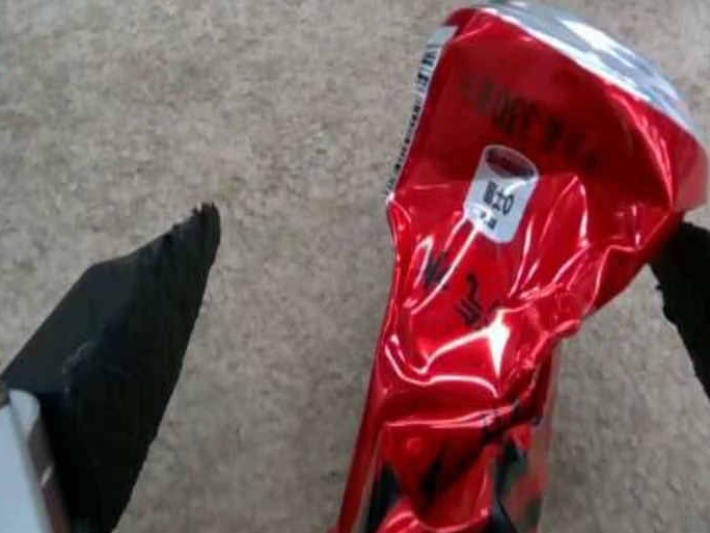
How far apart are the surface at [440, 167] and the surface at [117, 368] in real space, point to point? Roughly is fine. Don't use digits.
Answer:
Sixty-five millimetres
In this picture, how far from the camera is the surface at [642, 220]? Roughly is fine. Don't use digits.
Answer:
Ninety-one millimetres
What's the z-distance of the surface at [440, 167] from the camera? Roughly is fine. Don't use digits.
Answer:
One hundred four millimetres
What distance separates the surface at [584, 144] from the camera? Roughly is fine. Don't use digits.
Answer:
Ninety-one millimetres
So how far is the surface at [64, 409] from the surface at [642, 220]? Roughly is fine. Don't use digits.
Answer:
Ninety-seven millimetres
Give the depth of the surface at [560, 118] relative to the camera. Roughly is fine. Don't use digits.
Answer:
Ninety-one millimetres
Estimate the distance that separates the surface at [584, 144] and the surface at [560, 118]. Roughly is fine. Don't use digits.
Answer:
Six millimetres
